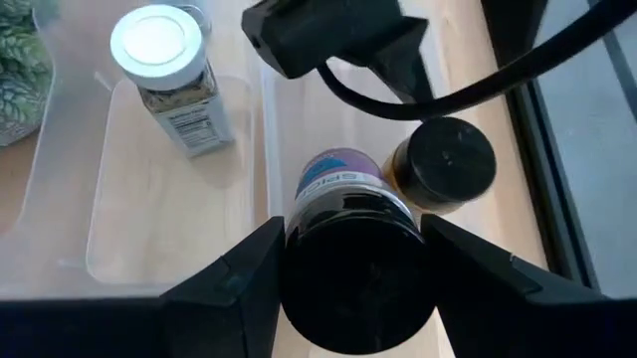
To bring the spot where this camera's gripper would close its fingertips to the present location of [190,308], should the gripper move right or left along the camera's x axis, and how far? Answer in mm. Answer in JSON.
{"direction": "left", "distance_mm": 28}

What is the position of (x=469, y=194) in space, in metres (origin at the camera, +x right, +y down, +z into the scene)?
(0.073, 0.007, 0.154)

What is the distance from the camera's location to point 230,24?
1.027ft

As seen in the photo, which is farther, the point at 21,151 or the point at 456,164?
the point at 21,151

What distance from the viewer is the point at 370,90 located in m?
0.301

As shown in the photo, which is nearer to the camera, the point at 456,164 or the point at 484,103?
the point at 456,164

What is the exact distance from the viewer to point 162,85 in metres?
0.169

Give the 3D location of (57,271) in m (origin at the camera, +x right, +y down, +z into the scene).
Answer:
(-0.187, 0.067, 0.232)

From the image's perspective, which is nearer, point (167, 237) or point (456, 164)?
point (456, 164)

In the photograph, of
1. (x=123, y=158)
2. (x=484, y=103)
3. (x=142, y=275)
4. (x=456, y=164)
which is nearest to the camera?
(x=456, y=164)

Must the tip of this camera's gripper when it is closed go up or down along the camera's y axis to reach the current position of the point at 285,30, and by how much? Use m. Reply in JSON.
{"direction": "up", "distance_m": 0.069}

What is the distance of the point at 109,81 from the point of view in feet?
0.929

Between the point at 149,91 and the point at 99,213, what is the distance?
126 millimetres

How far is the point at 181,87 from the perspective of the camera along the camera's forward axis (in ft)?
0.575

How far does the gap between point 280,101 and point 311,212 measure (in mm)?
213

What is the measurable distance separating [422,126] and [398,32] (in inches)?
1.97

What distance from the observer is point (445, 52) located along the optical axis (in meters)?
0.322

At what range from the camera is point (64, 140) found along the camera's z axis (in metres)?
0.262

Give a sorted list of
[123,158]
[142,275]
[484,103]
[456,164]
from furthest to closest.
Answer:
1. [484,103]
2. [123,158]
3. [142,275]
4. [456,164]

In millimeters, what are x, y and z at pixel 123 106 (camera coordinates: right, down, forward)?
(-165, -62, 276)

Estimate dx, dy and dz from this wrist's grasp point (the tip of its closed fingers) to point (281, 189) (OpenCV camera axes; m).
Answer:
(-0.039, -0.010, 0.155)

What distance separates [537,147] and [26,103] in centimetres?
38.4

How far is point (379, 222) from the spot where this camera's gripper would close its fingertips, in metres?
0.027

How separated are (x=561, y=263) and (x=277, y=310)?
26.1 cm

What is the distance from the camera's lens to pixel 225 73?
0.967 ft

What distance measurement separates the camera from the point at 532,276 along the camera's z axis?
0.216 feet

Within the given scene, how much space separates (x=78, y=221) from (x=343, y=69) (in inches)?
10.04
